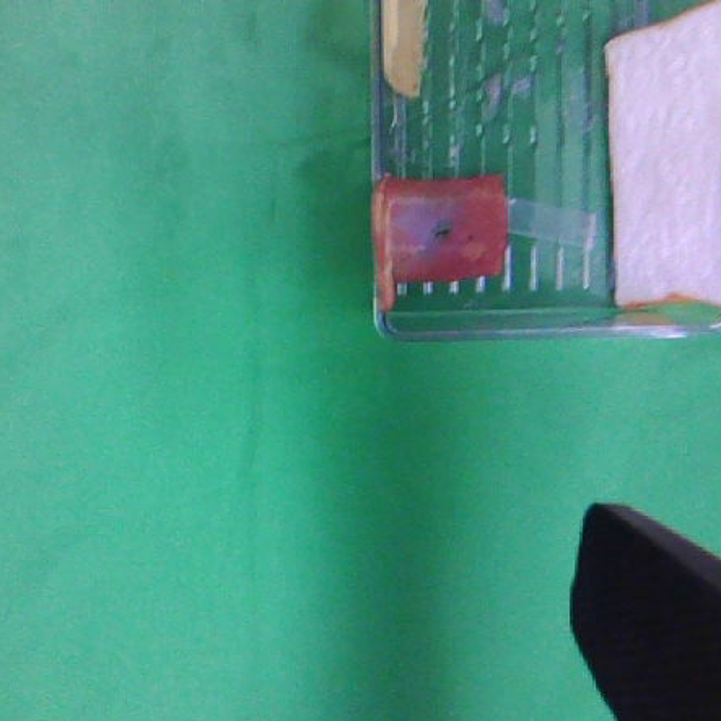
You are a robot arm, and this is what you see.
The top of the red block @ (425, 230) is three centimetres above the table.
